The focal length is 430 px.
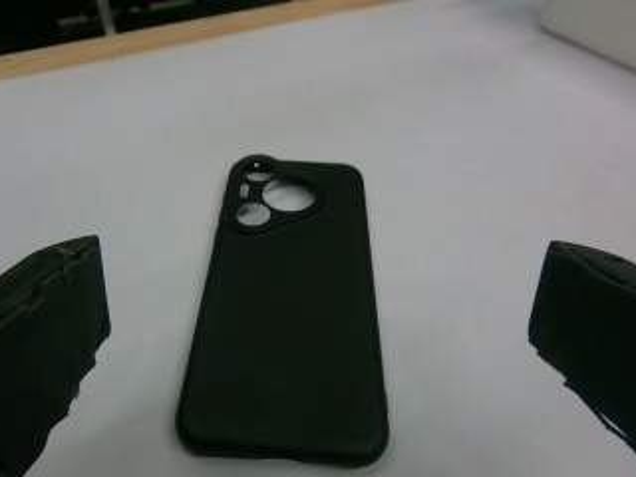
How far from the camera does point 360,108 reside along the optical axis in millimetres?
315

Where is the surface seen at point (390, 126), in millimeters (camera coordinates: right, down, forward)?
(49, -77, 302)

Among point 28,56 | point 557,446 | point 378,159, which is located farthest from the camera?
point 28,56

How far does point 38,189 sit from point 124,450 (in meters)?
0.159

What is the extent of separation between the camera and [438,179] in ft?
0.878

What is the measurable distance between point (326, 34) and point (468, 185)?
22.0 centimetres

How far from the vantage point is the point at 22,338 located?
0.060 m

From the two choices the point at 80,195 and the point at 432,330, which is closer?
the point at 432,330

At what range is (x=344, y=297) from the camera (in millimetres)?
193

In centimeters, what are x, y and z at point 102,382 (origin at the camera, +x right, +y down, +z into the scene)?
(-8.5, 5.7, 16.2)

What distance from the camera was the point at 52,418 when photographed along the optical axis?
68mm

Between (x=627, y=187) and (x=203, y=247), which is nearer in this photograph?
(x=203, y=247)

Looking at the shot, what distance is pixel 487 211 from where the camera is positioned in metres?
0.252

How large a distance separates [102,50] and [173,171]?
8.92 inches

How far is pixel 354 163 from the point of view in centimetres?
27.0

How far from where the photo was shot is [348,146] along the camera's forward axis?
283mm

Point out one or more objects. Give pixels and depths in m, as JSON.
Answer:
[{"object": "case", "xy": [289, 318], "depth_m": 0.181}]

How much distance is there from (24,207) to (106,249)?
60 millimetres
